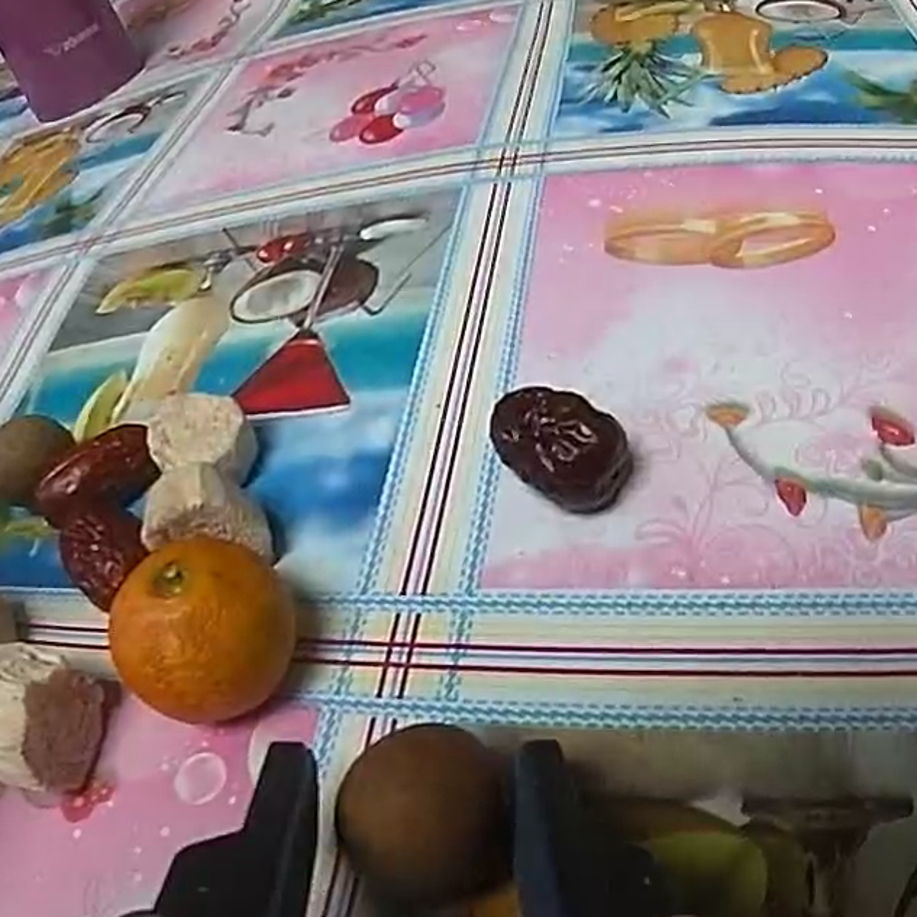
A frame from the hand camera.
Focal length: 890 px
The round brown fruit @ (420, 800) has a depth from the camera of 0.111 metres.
The distance separating the orange @ (203, 617) and the round brown fruit @ (420, 800) is roughly 0.045 metres.
A gripper closing on the orange @ (203, 617) needs an opening of about 0.030 metres.
The distance between the lens and the orange @ (203, 617) is 0.132 metres.
